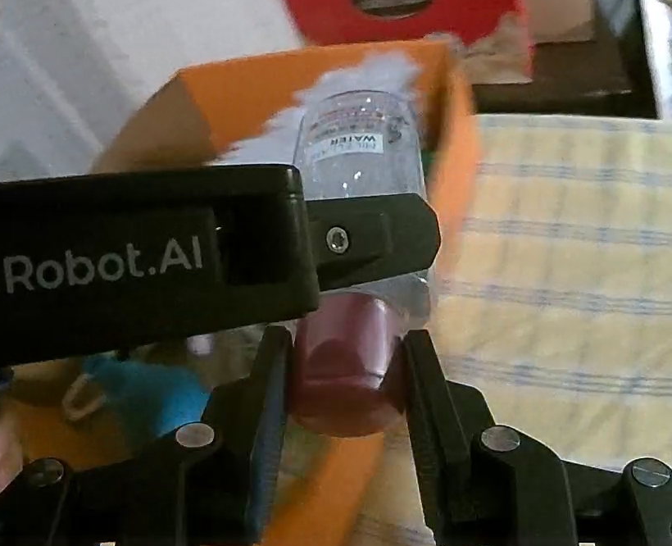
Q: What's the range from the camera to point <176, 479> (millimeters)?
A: About 70 mm
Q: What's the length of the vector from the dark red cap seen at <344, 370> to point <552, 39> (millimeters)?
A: About 719 mm
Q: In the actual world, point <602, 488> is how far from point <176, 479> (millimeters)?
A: About 68 mm
